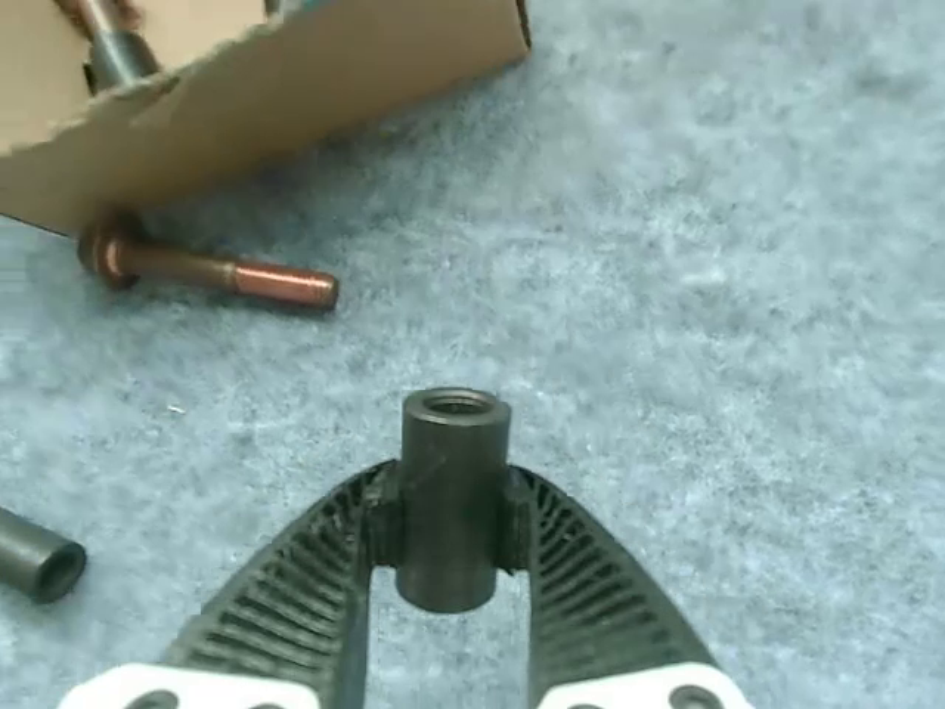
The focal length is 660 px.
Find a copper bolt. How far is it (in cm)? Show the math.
Position in the image: (115, 250)
Endpoints: (78, 247), (312, 270)
Span in pixels = sqrt((312 - 78)^2 + (270 - 247)^2) = 235 px
Real span: about 6.8 cm
Distance = focal length * real span / span in pixels = 660 * 6.8 / 235 = 19.1 cm
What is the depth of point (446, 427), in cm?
10.7
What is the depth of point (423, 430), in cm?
10.8
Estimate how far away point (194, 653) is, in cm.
7.8
